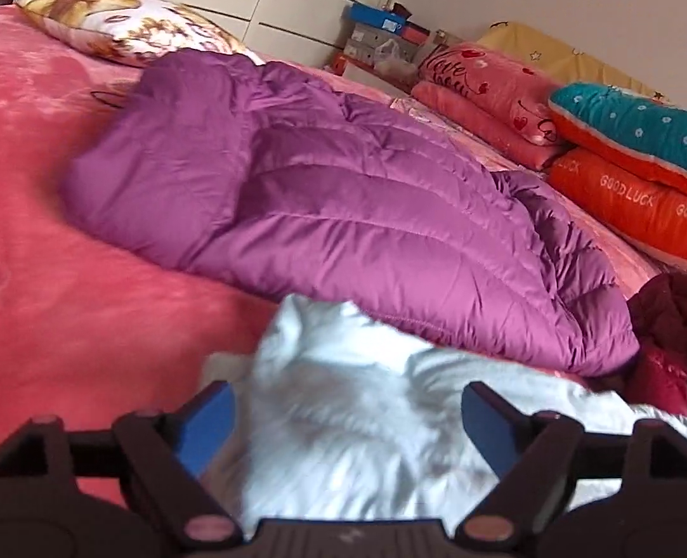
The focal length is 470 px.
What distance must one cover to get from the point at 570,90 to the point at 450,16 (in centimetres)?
119.6

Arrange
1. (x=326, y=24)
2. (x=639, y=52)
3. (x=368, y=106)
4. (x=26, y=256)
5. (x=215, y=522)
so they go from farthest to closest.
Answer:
(x=326, y=24) → (x=639, y=52) → (x=368, y=106) → (x=26, y=256) → (x=215, y=522)

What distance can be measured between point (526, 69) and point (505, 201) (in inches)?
51.28

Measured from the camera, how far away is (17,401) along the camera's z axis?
15.3 centimetres

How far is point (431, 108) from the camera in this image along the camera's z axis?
1.639 meters

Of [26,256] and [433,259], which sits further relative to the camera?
[433,259]

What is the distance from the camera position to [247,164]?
0.320 m

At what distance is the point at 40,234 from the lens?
233 millimetres

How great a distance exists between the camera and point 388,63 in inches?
80.54

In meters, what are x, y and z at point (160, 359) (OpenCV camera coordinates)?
(-0.087, 0.038, 0.210)

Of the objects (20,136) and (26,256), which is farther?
(20,136)

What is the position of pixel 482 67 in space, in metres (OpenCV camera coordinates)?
(0.486, -0.743, 1.492)

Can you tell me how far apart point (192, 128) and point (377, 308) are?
166 mm

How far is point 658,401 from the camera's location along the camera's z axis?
12.69 inches

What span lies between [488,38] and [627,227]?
4.008ft

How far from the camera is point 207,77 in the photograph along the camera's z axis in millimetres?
334

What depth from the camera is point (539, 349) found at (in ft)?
1.079

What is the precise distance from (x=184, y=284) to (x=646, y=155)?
1.221 metres

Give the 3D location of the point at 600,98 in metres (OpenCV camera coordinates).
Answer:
(0.751, -0.528, 1.162)

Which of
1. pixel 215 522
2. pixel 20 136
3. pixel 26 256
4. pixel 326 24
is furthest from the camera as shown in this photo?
pixel 326 24

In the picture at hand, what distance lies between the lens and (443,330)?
30.2 cm

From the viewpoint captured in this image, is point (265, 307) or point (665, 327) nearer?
point (265, 307)

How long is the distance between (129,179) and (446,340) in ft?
0.729
